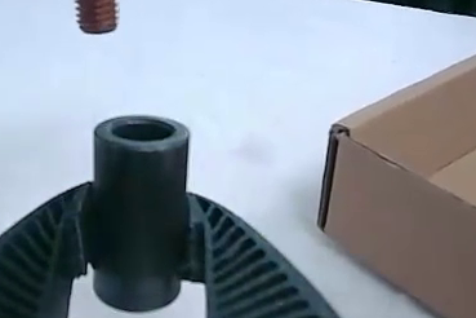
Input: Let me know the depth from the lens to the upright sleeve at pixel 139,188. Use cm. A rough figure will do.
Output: 12 cm from the camera.
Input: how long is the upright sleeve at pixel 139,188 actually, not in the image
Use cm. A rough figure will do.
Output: Looks like 4 cm.
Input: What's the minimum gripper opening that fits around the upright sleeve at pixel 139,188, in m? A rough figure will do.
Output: The upright sleeve at pixel 139,188: about 0.02 m.
